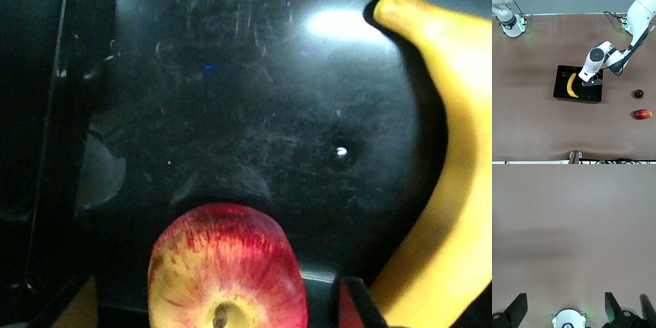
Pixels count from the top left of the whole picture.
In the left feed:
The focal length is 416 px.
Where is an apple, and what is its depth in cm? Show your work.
Position in the image: (226, 293)
Edge pixels: (148, 299), (303, 286)
Apparent span = √((303 - 148)² + (299 - 286)²) = 156 px
Actual span ≈ 6.3 cm
Distance = focal length · actual span / apparent span = 416 · 6.3 / 156 = 16.8 cm
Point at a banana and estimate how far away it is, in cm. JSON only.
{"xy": [476, 170], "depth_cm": 18.5}
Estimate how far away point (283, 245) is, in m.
0.181
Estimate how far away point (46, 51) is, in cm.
19.2
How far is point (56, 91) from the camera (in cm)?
20.1
